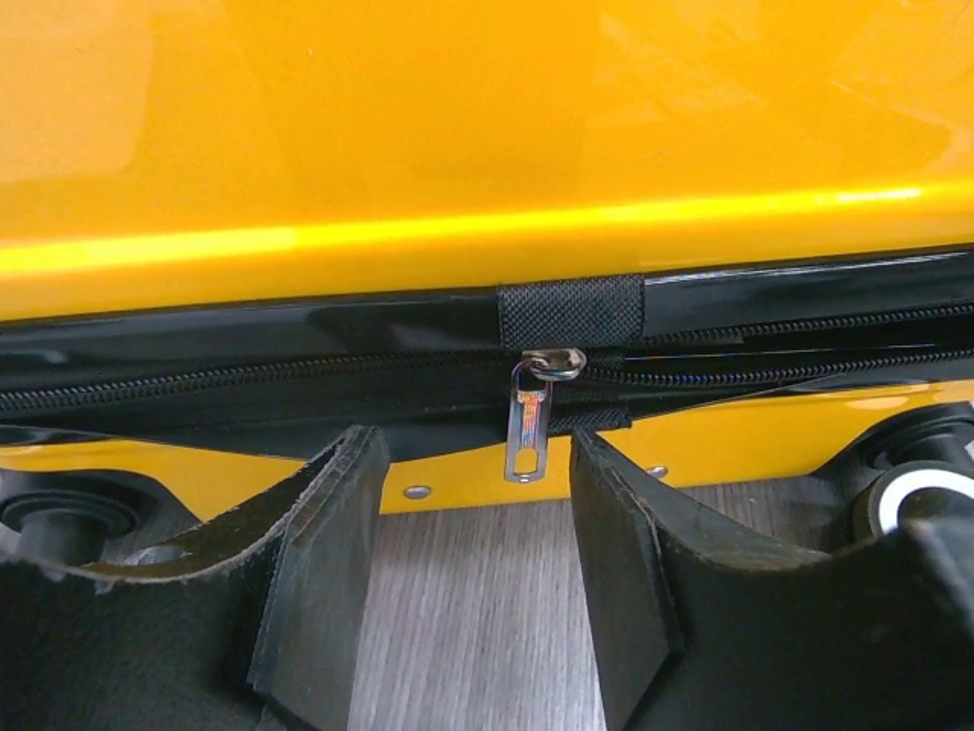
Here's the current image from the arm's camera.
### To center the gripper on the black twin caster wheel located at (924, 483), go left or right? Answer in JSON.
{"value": "right"}

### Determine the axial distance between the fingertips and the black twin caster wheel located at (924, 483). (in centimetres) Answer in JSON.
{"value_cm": 2.3}

